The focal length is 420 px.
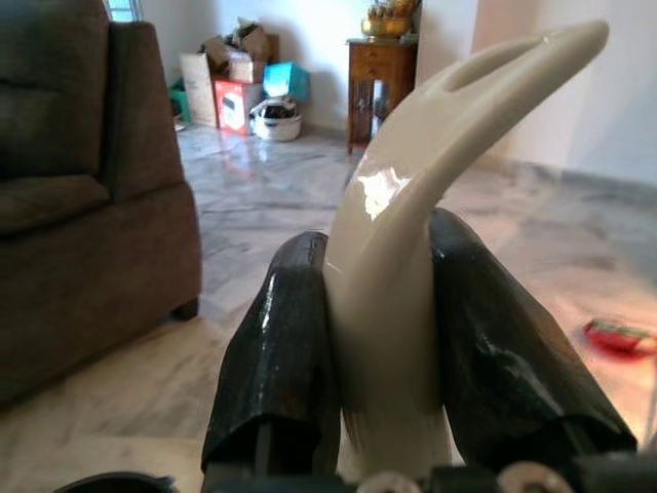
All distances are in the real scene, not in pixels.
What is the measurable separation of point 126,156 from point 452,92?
0.931m

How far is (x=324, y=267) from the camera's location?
0.072 meters

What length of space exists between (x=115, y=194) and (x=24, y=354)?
363 mm

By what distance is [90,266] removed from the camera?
0.853 m

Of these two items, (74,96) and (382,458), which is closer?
(382,458)

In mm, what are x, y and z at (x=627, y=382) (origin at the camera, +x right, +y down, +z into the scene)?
(664, 325, 949)

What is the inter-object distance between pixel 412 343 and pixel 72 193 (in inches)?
36.08

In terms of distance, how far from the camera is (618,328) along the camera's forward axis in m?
1.042

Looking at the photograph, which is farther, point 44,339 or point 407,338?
point 44,339

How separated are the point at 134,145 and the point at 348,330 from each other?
932mm

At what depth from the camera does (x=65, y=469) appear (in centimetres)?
79.7

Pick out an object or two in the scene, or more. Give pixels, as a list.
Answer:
- curved cream dustpan handle (412, 204)

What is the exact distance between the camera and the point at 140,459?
809mm

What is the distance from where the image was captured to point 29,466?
805 millimetres

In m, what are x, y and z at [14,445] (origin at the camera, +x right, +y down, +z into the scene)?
(-0.652, 0.419, 0.844)

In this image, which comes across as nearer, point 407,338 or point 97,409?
point 407,338

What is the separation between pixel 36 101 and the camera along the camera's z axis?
79.3 centimetres

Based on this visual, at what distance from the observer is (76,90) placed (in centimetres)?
79.6
